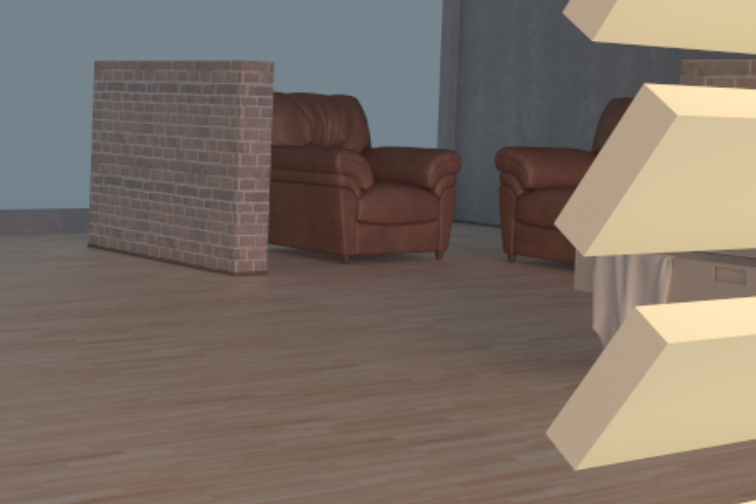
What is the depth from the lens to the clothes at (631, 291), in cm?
440.1
